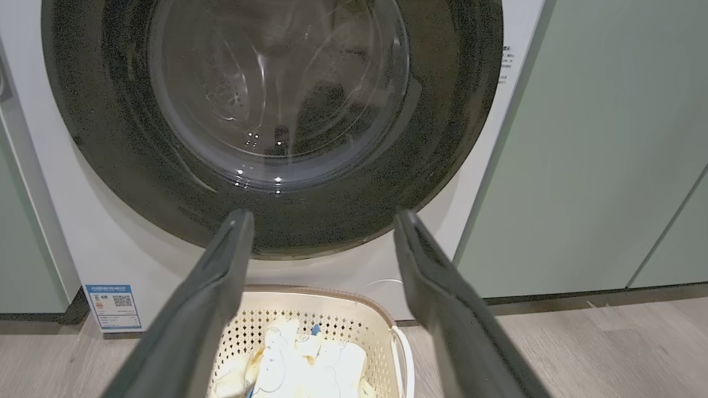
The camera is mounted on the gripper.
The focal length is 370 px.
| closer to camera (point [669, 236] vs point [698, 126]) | point [698, 126] |
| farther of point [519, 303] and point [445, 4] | point [519, 303] |
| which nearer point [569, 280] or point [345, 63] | point [345, 63] |
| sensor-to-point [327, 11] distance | 394 mm |
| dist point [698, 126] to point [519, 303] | 466 mm |
